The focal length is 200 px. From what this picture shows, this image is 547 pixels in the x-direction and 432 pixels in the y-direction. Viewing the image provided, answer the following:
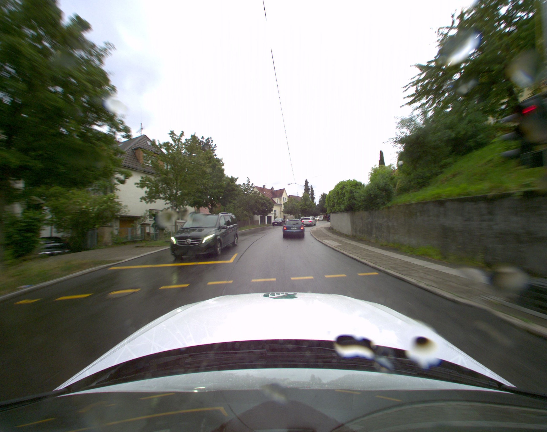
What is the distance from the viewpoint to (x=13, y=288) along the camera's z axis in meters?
4.72

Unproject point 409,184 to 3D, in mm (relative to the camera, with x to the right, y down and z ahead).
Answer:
(7040, -1620, 10894)

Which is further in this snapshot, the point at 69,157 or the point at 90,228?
the point at 90,228

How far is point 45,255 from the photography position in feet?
31.0

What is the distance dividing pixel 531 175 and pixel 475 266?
2489 millimetres

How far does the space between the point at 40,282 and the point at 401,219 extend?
11.8 m

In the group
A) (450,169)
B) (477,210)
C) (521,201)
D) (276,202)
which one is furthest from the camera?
(276,202)

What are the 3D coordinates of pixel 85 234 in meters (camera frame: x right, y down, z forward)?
(-13.17, 1.34, 14.06)

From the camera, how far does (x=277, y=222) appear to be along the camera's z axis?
125ft

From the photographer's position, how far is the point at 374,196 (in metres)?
10.3

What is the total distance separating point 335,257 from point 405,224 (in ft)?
10.7

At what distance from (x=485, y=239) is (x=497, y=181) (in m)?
1.50

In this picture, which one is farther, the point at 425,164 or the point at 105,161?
the point at 425,164

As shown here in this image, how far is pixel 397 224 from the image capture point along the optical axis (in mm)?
8908

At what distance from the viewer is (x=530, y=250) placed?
14.7 ft

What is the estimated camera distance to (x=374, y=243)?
10.3 metres

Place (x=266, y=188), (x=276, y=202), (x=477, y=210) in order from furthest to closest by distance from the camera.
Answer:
(x=266, y=188), (x=276, y=202), (x=477, y=210)

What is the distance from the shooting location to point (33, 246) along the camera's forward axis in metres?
8.65

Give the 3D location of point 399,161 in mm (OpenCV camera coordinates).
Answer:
(7201, -3094, 12041)

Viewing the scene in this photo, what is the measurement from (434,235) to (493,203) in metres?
1.99

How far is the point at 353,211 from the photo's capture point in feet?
45.1

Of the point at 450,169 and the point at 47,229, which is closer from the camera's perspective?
the point at 450,169

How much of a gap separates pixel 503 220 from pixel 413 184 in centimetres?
521
